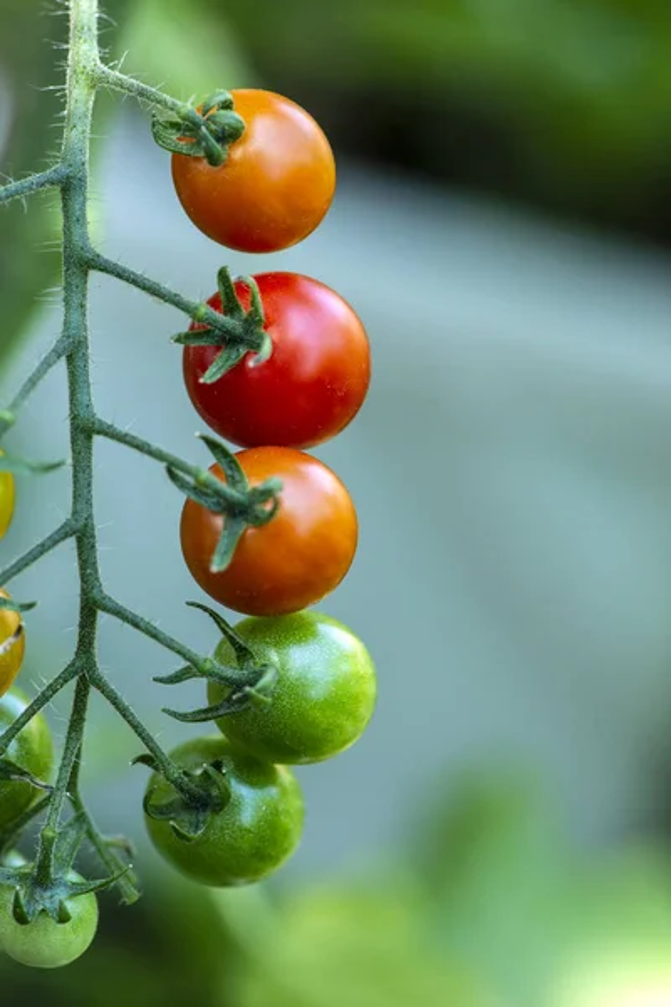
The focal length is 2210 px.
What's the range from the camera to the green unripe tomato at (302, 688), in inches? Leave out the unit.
13.6
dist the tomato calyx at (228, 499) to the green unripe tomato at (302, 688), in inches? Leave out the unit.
1.9
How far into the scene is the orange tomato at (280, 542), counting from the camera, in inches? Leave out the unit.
12.6
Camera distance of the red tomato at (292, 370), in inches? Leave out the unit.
13.1
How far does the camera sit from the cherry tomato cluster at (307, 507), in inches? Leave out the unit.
12.7
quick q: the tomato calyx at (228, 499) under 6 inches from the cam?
nope
